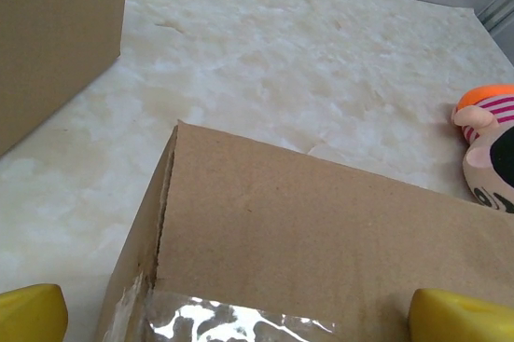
How far sideways, vertically and forward or back is the box at pixel (33, 14) from the tool tip (inches)? Roughly is fine. Tell me briefly. -> The fingertips need to go 4 inches left, 2 inches up and 5 inches forward.
How much more must the gripper move forward for its fingers to be level with the doll (inches)? Roughly is fine. Tell me briefly. -> 12 inches more.
Where's the doll relative to the claw, left or right? Tell me briefly. -> right
